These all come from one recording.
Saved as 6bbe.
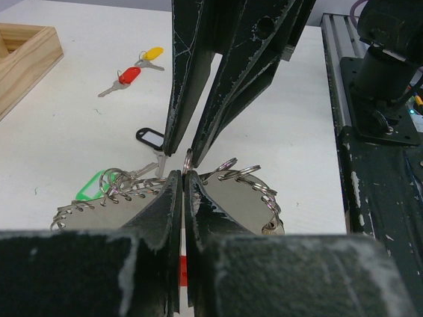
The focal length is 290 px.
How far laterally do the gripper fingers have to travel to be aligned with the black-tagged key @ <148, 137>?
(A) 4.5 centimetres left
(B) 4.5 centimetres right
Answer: (A)
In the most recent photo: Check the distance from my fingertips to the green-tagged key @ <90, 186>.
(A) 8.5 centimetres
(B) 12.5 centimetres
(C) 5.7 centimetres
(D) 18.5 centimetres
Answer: (D)
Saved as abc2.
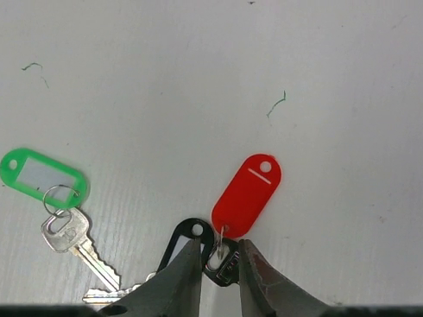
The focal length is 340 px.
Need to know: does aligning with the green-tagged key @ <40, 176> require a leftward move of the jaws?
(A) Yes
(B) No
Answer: (A)
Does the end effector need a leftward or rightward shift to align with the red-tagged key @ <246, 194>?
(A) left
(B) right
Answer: (B)
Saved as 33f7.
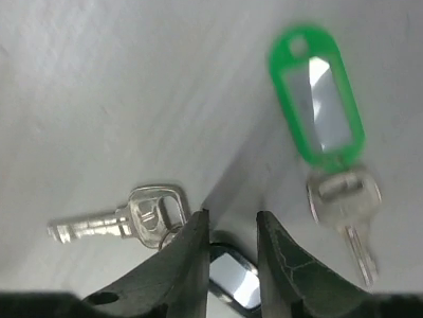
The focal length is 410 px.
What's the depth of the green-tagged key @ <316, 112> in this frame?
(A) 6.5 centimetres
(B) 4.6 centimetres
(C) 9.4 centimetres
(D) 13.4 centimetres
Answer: (D)
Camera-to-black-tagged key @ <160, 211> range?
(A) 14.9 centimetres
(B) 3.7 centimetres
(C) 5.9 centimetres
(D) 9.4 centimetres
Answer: (A)
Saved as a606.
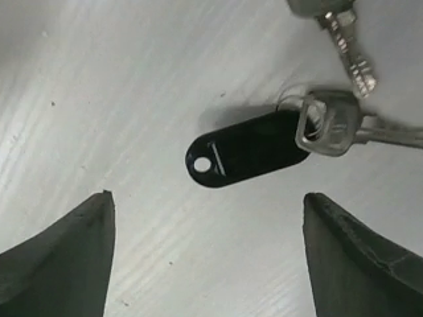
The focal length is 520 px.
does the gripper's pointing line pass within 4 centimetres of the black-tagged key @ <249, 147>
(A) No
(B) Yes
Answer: (B)
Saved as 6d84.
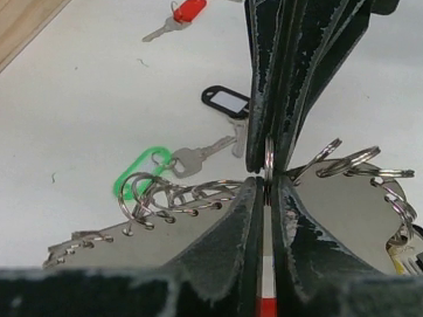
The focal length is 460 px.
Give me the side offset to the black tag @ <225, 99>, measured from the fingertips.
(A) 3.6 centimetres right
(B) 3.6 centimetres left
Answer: (B)
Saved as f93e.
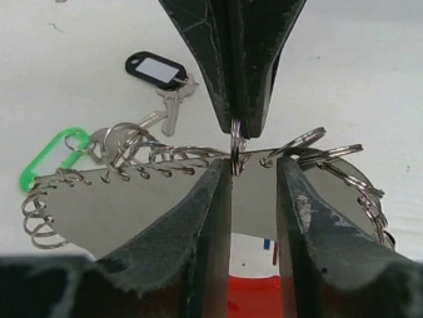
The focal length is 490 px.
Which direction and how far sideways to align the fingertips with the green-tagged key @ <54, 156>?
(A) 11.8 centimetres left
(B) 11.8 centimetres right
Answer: (A)
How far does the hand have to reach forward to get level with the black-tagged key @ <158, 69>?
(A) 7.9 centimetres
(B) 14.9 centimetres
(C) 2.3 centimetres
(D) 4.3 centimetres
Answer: (B)
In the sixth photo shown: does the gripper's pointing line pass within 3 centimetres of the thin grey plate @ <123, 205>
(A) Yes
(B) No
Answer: (B)
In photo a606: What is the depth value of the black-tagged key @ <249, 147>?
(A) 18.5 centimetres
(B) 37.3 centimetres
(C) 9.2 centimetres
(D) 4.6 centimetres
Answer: (A)
